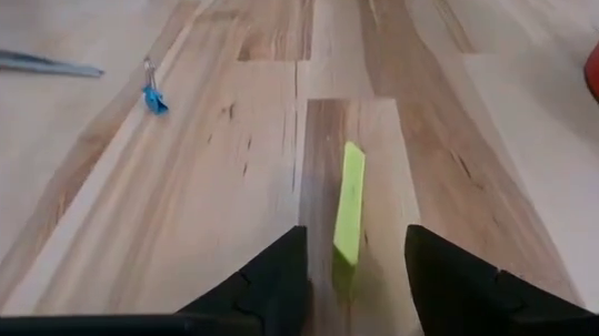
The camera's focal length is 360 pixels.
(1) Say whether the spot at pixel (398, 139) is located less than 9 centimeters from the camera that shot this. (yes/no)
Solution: no
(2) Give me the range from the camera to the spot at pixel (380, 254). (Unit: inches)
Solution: 4.6
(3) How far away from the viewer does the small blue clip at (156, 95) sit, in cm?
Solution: 18.1
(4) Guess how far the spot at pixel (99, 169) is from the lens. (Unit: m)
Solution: 0.156
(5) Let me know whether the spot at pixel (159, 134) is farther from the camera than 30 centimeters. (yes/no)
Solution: no
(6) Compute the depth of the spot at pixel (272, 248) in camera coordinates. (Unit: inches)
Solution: 3.4
